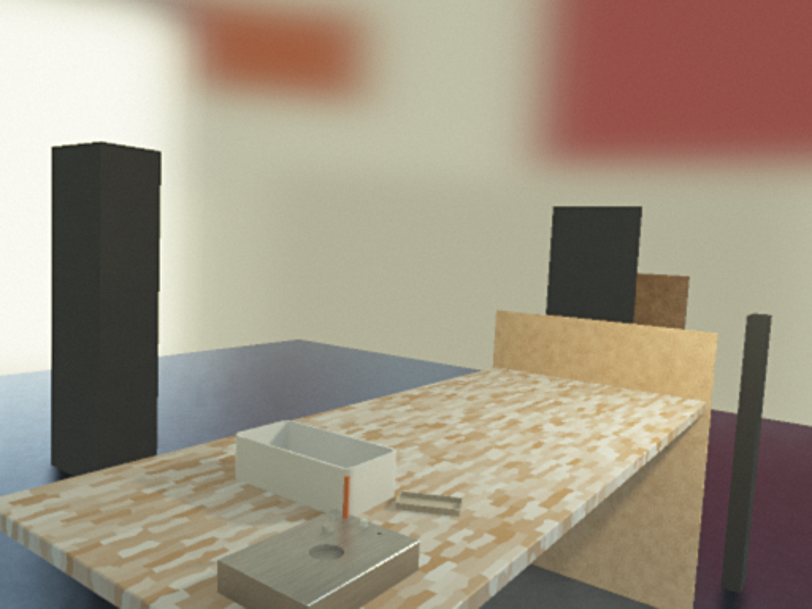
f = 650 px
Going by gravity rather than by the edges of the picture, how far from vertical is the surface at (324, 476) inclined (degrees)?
0°
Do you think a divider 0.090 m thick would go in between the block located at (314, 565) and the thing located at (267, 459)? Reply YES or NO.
NO
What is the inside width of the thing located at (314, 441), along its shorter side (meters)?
0.127 m
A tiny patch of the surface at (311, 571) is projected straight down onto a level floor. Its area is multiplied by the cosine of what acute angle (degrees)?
0°
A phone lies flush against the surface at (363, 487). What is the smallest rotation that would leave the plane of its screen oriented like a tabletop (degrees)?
90°
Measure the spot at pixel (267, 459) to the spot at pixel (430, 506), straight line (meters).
0.287 m
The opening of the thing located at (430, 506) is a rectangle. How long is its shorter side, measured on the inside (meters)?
0.049 m
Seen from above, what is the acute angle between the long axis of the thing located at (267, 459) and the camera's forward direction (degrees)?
55°
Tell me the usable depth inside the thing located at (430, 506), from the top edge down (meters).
0.010 m
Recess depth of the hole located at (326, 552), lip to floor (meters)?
0.006 m
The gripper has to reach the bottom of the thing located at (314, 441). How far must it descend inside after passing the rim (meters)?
0.074 m
